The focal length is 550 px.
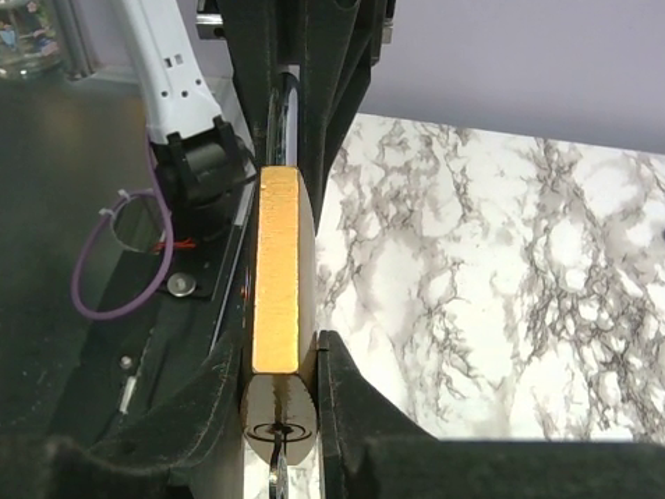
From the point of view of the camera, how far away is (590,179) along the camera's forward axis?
29.55 inches

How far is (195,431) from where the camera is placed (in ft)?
0.274

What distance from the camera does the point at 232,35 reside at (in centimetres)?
17.2

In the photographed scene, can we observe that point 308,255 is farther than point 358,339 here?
No

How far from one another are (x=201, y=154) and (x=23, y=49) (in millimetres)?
416

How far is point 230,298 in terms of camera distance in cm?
58.1

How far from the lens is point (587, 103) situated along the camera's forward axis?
0.787 metres

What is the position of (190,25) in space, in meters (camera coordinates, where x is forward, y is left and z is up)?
(0.758, 0.197, 0.309)

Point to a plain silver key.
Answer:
(279, 484)

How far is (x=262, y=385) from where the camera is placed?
0.101 metres

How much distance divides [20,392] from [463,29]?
26.10 inches

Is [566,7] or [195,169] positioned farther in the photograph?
[566,7]

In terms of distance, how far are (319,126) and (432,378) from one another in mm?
414

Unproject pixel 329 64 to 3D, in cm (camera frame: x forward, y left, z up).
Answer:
(17.4, 0.1, 5.8)

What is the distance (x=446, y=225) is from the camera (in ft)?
2.214

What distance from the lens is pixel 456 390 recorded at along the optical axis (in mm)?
538

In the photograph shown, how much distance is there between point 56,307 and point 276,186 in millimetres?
518

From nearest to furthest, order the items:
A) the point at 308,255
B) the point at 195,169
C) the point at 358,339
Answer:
the point at 308,255
the point at 195,169
the point at 358,339
